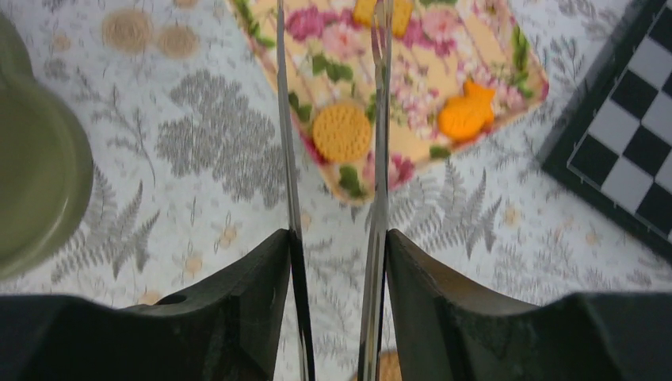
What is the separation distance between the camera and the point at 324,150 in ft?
0.895

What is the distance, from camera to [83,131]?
10.59 inches

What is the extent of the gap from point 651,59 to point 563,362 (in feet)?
1.274

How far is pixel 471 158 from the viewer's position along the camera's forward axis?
0.978 feet

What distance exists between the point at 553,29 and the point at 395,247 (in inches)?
12.39

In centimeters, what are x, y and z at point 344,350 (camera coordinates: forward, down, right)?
(27.6, 12.6, 0.4)

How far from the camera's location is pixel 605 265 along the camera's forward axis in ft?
0.991

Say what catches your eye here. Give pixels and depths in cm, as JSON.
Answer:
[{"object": "floral tray", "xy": [444, 71], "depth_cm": 29.7}, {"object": "round yellow biscuit", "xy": [341, 132], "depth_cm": 27.5}, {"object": "orange fish-shaped biscuit", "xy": [467, 113], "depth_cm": 27.9}]

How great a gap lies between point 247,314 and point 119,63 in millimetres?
285

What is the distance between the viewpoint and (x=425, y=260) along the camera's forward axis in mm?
104

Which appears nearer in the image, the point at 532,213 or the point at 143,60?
the point at 143,60

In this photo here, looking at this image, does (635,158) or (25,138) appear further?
(635,158)

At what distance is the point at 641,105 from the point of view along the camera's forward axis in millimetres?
295

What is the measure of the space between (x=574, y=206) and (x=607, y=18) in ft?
0.600

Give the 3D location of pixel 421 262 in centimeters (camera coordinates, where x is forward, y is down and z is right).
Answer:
(10.2, 2.0, 2.5)

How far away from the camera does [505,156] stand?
0.301 metres

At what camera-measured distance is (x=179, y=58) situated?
0.924 feet
